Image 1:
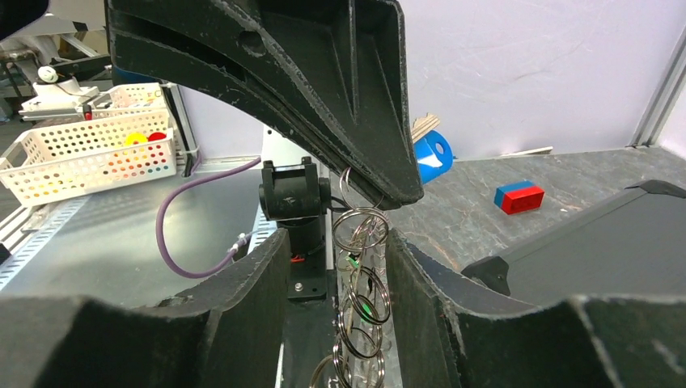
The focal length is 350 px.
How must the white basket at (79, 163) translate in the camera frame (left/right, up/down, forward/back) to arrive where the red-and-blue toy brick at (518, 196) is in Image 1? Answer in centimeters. Right by 77 centimeters / down by 6 centimeters / back by 8 centimeters.
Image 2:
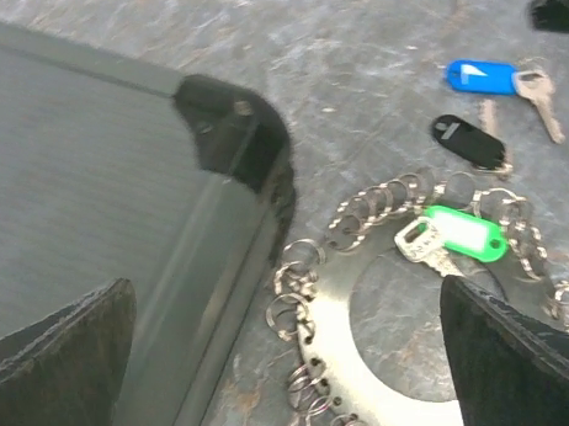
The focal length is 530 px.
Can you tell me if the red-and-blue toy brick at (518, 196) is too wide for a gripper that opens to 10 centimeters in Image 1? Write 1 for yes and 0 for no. 0
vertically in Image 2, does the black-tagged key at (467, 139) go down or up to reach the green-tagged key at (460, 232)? Down.
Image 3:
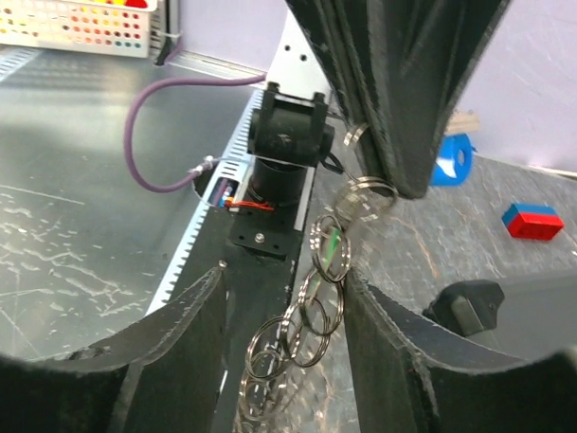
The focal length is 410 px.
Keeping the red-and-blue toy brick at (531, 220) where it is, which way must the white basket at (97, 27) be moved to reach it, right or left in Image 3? Right.
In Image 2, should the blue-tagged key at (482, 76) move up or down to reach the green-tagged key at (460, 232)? Down.
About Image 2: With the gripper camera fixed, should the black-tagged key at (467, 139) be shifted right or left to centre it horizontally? Left.
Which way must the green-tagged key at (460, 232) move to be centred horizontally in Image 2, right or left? Left.
